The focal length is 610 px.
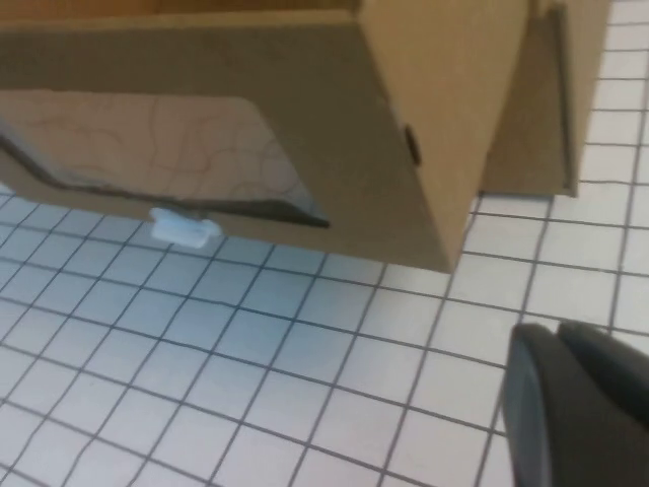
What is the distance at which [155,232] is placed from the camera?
1.006 feet

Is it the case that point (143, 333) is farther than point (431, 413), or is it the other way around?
point (143, 333)

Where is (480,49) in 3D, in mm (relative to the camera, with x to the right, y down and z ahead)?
(65, -81, 247)

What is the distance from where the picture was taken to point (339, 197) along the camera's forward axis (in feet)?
0.756

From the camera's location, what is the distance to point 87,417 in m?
0.419

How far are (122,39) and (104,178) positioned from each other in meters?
0.122

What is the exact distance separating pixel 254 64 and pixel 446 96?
0.240 feet

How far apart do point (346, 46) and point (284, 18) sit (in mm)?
19

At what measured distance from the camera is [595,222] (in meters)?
0.402

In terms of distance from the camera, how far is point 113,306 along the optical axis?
48.7 centimetres

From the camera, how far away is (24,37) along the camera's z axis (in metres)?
0.213

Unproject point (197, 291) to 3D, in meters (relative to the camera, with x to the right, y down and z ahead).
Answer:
(-0.091, 0.032, 0.470)

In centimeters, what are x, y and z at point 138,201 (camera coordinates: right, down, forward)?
(-8.9, -2.5, 30.8)

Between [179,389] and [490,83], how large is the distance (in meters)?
0.276

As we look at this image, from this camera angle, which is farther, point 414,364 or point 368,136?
point 414,364

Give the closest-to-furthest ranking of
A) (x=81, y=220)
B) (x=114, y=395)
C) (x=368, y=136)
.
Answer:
(x=368, y=136) → (x=114, y=395) → (x=81, y=220)

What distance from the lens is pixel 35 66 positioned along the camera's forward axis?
0.229 metres

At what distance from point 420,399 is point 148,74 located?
23.7 centimetres

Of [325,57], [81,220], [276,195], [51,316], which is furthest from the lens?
[81,220]

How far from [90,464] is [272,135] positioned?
28.2 cm

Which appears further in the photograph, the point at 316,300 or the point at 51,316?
the point at 51,316

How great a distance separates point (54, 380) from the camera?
451 millimetres

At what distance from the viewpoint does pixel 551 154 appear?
1.299 ft
